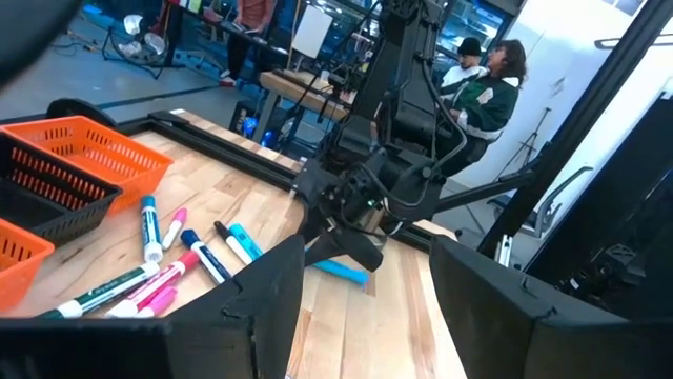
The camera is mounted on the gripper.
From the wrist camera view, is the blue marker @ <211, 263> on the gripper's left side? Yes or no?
Yes
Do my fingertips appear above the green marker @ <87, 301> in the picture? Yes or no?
Yes
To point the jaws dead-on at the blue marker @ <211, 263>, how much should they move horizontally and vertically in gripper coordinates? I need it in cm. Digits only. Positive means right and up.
-15.8, -15.7
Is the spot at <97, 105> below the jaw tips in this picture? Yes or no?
No
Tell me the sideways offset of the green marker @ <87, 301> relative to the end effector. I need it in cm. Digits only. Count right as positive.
-22.6
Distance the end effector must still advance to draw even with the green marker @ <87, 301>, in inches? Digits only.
5.6
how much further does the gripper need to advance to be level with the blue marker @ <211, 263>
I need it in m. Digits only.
0.246
